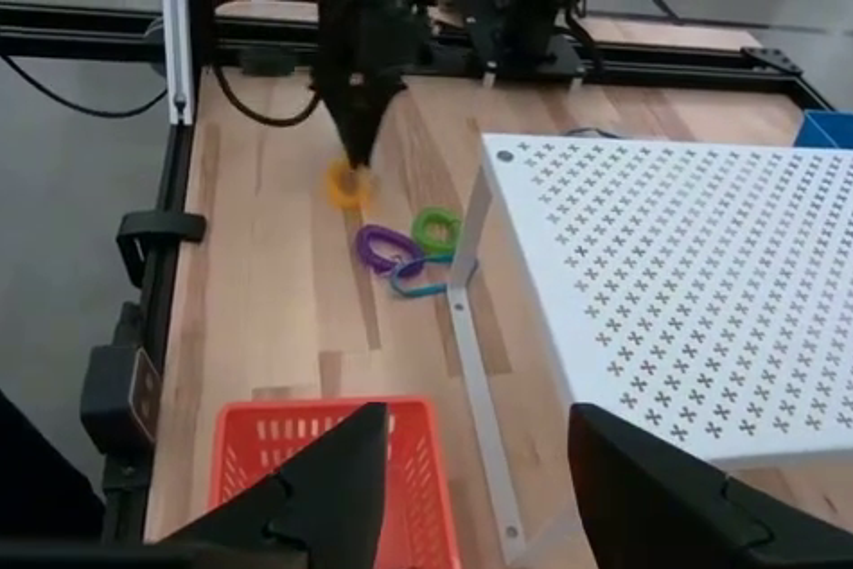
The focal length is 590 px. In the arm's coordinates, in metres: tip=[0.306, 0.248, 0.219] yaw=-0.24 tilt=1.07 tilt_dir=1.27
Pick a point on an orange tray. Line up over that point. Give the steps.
Orange tray: at (266, 429)
Spot straight below the gripper: below the picture
Gap right in the picture ≈ -0.074 m
Gap up in the picture ≈ 0.105 m
Picture right, in the arm's axes = (cos(yaw), sin(yaw)) = (cos(-0.24), sin(-0.24)) = (0.971, -0.238)
Picture up, in the arm's axes = (-sin(yaw), cos(yaw)) = (0.238, 0.971)
Move = gap right · picture right + gap up · picture up = -0.074 · (0.971, -0.238) + 0.105 · (0.238, 0.971) = (-0.047, 0.120) m
Target = tip + move = (0.306, 0.248) + (-0.047, 0.120) = (0.259, 0.368) m
Distance to move = √((-0.047)² + 0.120²) = 0.129 m
Lined up already (within 0.02 m)? 0.129 ≥ 0.02, so no
